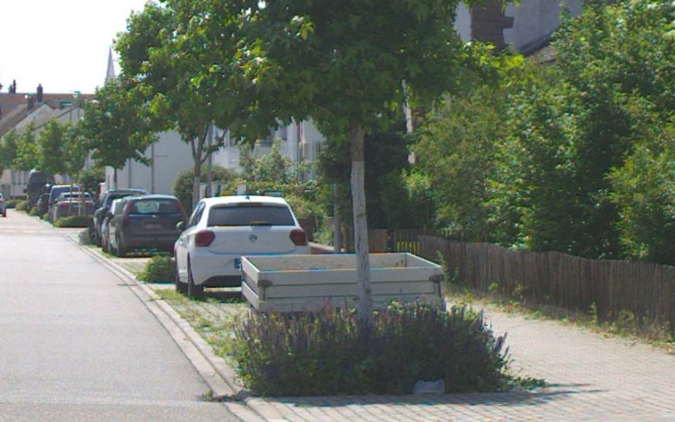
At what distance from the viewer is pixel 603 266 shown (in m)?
33.2

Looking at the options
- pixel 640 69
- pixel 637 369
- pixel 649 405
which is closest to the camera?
pixel 649 405

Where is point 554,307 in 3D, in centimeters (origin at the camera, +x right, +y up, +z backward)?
(262, -116, -3320)

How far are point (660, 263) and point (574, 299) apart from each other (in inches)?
172

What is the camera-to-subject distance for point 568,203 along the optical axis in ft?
108

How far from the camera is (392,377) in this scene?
68.2 ft

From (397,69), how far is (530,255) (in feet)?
44.6

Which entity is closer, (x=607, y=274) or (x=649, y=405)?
(x=649, y=405)

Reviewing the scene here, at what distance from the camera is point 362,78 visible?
21.3 m

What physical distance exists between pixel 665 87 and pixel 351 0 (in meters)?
11.6

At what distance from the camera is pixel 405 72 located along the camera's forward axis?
70.6ft

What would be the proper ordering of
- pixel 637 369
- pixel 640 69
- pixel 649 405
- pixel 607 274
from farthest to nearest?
pixel 640 69
pixel 607 274
pixel 637 369
pixel 649 405

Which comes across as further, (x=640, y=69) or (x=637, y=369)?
(x=640, y=69)

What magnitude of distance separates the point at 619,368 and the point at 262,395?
13.2 feet

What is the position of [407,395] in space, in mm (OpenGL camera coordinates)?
(531, -1396, -20885)

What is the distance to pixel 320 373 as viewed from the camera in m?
20.9

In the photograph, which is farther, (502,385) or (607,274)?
(607,274)

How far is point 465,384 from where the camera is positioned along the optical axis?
68.8ft

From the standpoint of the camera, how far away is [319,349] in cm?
2096

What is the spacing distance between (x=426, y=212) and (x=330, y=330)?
25248 millimetres

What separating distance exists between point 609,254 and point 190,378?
957 centimetres

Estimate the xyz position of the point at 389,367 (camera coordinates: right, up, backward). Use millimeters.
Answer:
(402, -1187, -20978)

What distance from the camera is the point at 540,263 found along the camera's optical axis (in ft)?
111
